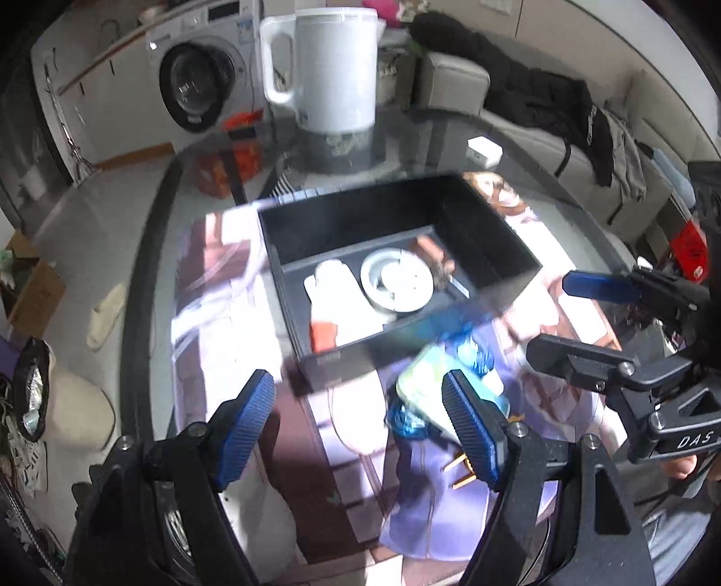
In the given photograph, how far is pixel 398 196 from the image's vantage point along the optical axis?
0.22 m

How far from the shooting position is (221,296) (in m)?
0.22

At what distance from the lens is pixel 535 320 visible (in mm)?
225

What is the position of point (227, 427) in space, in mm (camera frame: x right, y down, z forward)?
(-41, 40, 73)

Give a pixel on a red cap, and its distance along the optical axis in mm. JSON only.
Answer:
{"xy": [324, 336], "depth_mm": 183}

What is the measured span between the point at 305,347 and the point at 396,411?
0.260ft

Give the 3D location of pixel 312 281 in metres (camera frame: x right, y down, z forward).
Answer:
(-0.038, -0.015, 0.227)

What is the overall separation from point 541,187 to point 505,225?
29.8 centimetres

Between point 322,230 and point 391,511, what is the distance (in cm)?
21.8

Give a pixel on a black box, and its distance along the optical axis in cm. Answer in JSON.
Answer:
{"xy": [491, 234], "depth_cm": 20.4}

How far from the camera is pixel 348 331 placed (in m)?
0.19

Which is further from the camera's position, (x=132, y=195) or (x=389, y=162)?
(x=132, y=195)

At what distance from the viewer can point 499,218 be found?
189mm

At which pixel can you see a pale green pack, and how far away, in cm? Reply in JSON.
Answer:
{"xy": [423, 383], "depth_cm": 16.3}

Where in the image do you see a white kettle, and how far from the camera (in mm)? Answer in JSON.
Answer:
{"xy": [330, 62], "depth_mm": 299}

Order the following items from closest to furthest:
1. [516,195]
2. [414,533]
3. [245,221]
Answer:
[414,533]
[245,221]
[516,195]

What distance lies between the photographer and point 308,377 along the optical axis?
0.493 ft

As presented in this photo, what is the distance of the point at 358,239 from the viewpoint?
0.809 ft

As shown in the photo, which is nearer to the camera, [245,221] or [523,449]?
[523,449]

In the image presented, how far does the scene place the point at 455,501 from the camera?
146 millimetres

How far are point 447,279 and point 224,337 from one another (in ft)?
0.62
